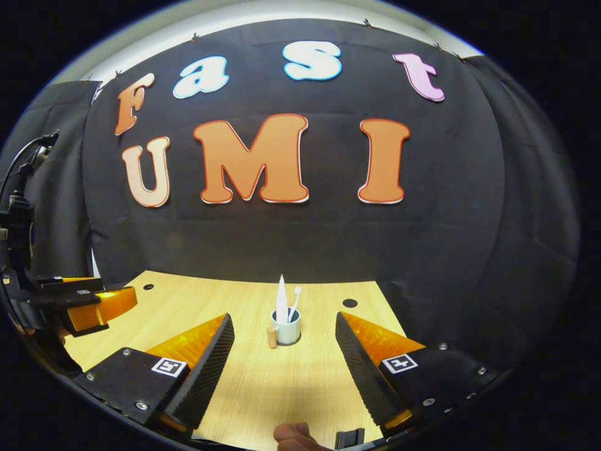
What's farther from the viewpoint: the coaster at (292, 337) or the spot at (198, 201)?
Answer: the spot at (198, 201)
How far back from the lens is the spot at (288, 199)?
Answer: 0.667 metres
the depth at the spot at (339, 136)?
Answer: 0.579 metres
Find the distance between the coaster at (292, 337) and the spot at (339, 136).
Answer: 0.696 metres
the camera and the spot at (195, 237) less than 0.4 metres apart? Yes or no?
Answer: no
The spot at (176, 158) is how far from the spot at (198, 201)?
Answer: 0.208 metres
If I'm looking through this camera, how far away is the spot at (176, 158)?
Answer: 0.597 metres
